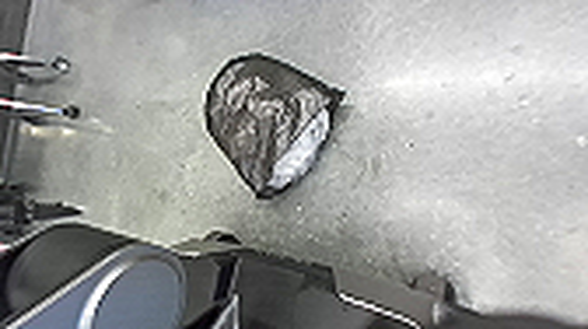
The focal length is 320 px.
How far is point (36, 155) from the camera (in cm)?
183.2
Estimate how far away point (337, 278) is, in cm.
58.8
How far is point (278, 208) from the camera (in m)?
0.910
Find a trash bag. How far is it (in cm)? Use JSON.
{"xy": [271, 106], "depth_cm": 75.1}
